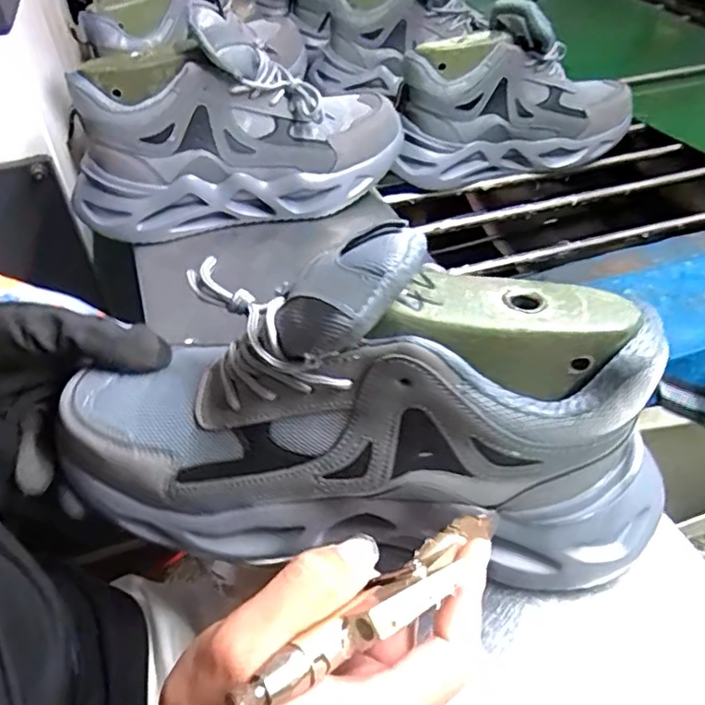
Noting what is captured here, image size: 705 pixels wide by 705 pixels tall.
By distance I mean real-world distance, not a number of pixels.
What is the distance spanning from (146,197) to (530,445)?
0.408 metres

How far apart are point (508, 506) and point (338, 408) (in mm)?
89

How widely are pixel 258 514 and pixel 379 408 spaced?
92mm

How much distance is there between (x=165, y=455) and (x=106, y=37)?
0.535 metres

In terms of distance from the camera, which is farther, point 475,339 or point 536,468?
point 536,468

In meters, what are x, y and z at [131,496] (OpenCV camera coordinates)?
(-0.109, 0.071, 0.295)

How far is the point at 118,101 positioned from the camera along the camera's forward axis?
48.9cm

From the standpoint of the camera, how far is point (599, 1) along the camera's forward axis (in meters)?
1.335

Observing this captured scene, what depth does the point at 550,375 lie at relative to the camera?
0.778ft

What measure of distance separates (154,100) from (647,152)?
0.561 m

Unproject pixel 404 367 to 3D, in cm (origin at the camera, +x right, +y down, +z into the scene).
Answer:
(1.9, 0.6, 22.9)

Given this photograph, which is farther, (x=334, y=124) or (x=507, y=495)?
(x=334, y=124)

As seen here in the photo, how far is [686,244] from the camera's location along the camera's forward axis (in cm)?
53.5

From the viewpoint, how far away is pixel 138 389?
300 mm

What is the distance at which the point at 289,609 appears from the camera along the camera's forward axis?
19.5cm

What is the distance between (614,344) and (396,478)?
0.341 feet

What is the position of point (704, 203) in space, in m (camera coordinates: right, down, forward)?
(0.378, -0.160, 0.663)

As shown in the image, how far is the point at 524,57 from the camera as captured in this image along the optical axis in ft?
2.052

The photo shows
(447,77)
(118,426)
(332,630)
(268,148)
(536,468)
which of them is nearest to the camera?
(332,630)

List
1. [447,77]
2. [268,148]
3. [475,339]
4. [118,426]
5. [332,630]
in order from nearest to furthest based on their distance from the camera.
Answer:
[332,630], [475,339], [118,426], [268,148], [447,77]

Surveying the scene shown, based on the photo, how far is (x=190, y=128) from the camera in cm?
51.0

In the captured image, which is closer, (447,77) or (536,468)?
(536,468)

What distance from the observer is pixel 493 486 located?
262 mm
